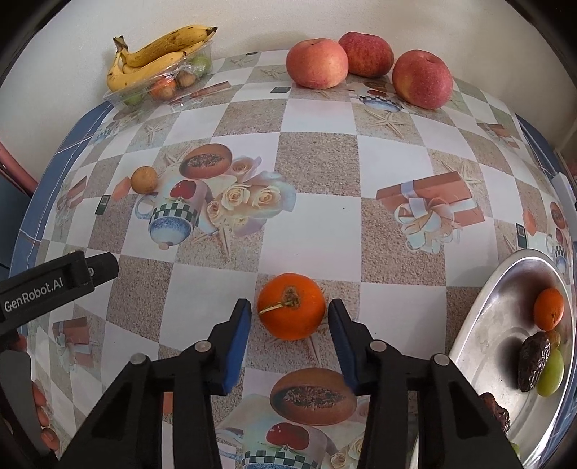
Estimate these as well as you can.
So how far away from us is point (x=228, y=426) in this picture?

0.108 metres

Estimate the distance from the camera to point (x=272, y=205).

0.161 metres

Checking: how far is point (x=410, y=86) from my camera right now?

0.172 metres

How far back from the lens is point (x=347, y=371)?

0.077 metres

Estimate the distance from the camera to point (x=398, y=161).

0.160 metres

